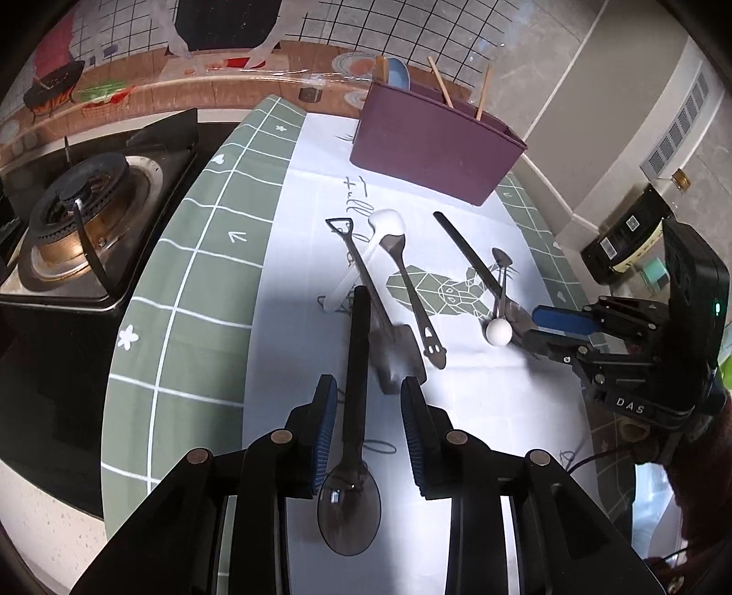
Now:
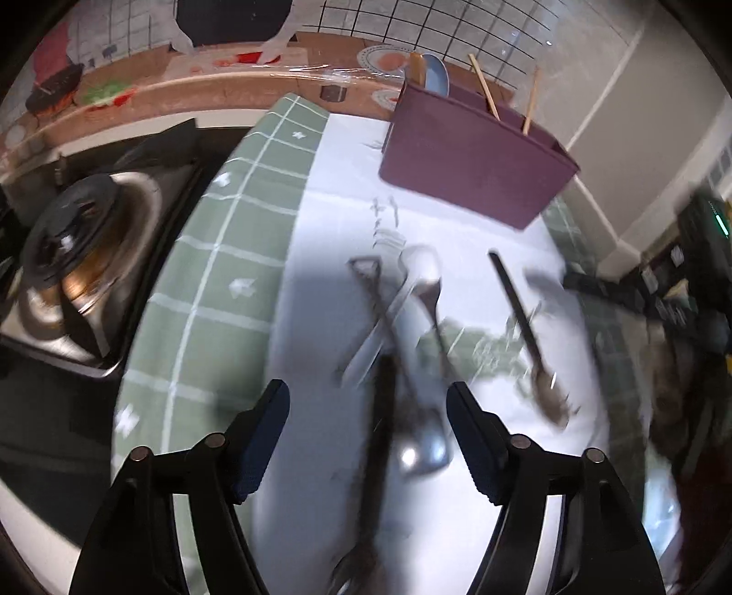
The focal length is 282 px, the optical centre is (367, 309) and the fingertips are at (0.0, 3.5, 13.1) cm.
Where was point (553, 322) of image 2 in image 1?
[511, 276]
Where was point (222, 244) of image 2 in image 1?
[219, 205]
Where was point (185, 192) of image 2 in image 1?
[184, 170]
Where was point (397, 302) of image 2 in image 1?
[368, 251]
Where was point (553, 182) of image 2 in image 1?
[505, 161]
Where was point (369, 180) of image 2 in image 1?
[342, 163]
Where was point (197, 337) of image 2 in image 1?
[197, 272]
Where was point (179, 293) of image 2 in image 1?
[182, 239]
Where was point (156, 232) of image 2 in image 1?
[159, 199]
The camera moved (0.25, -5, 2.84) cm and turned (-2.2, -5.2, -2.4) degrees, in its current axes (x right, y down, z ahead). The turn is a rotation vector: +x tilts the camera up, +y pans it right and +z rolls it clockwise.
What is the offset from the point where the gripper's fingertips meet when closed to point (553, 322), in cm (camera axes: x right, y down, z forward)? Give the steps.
Same point in image 1: (511, 276)
Lens distortion: too large to triangulate
Depth by eye ≈ 22.5 cm
Right of the camera ≈ 17.7 cm
Down from the camera ≈ 1.2 cm
From the fingertips = (right, down, depth) − fingertips = (17.7, 1.2, 22.5) − (0.0, 3.5, 13.1) = (17.7, -2.3, 9.4) cm
Between the fingers? no
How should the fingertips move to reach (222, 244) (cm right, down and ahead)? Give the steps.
Same point in image 1: (219, 205)
Lens distortion: too large to triangulate
Depth by eye ≈ 16.7 cm
Right of the camera ≈ -9.7 cm
Down from the camera ≈ -4.3 cm
From the fingertips = (right, down, depth) − fingertips = (-9.7, -4.3, 16.7) − (0.0, 3.5, 13.1) = (-9.7, -7.8, 3.6) cm
Between the fingers? no
